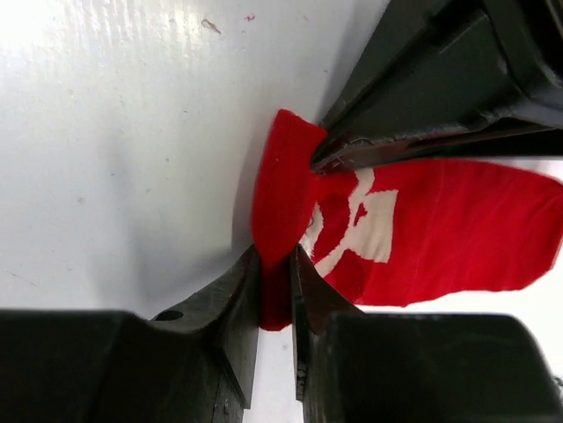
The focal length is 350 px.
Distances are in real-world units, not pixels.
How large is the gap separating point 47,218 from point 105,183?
0.021 m

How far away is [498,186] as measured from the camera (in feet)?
0.627

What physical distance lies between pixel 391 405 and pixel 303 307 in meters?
0.053

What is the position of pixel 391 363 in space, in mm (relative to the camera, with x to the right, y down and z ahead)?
(9, 14, 31)

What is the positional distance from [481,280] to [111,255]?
208 mm

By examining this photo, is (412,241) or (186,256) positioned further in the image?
(412,241)

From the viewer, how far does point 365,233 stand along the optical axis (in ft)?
0.536

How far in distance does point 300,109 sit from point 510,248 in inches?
6.54

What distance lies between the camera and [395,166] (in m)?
0.158

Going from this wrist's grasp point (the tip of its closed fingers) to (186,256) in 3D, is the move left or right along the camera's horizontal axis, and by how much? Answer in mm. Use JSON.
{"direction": "left", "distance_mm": 35}

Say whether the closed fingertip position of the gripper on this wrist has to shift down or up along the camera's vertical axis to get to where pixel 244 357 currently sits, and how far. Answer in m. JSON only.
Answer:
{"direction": "down", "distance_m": 0.022}

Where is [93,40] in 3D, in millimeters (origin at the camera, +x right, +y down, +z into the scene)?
(-59, -51, 104)

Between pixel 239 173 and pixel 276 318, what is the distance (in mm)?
61

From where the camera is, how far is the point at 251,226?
5.56 inches

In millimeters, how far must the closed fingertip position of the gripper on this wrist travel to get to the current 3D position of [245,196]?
28

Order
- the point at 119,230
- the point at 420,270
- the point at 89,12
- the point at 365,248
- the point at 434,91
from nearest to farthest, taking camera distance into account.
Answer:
the point at 434,91
the point at 89,12
the point at 119,230
the point at 365,248
the point at 420,270

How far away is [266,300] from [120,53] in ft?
0.333

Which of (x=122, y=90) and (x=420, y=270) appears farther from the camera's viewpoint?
(x=420, y=270)

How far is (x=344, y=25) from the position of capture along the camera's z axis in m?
0.138

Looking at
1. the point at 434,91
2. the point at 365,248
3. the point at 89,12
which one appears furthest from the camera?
the point at 365,248

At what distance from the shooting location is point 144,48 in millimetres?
110

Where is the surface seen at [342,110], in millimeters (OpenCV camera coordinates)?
(18, -33, 116)

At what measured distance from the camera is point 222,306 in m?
0.083

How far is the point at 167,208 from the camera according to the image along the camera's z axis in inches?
5.07

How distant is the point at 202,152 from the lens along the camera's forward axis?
0.421 ft

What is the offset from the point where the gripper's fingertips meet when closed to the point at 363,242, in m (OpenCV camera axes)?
(0.041, -0.003, 0.015)

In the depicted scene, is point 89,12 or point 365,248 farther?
point 365,248
